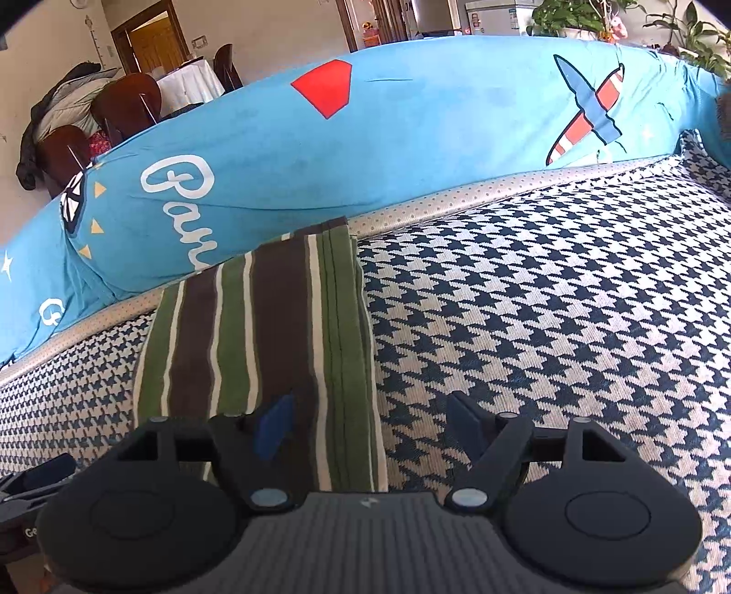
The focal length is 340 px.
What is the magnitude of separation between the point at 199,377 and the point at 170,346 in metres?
0.047

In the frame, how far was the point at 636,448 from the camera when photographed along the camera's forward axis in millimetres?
138

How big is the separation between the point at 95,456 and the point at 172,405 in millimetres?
128

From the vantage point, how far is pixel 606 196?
28.2 centimetres

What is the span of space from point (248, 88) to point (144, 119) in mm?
1372

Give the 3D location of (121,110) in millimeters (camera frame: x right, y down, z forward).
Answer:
(-1102, -927, 1004)

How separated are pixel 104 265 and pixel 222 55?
1.942 metres

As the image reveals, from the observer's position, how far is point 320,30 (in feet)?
8.988

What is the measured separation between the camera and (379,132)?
0.976ft

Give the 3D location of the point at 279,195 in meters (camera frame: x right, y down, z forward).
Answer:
(-0.088, -0.122, 0.316)

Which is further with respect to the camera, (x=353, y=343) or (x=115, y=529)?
(x=353, y=343)

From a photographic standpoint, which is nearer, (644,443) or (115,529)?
(115,529)

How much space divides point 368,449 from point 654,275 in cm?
25.9

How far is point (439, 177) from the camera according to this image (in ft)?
1.057

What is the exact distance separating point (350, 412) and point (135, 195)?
33.0 centimetres

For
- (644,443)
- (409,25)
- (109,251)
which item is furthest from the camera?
(409,25)

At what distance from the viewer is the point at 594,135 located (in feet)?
0.990

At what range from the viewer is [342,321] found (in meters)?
0.195

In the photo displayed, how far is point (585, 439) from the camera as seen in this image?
0.073 metres

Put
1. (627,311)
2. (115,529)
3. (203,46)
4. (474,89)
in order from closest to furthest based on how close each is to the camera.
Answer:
(115,529), (627,311), (474,89), (203,46)

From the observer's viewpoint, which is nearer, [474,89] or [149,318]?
[474,89]

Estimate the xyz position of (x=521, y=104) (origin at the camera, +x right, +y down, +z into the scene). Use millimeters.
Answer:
(166, -231, 288)

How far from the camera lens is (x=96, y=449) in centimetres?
21.9
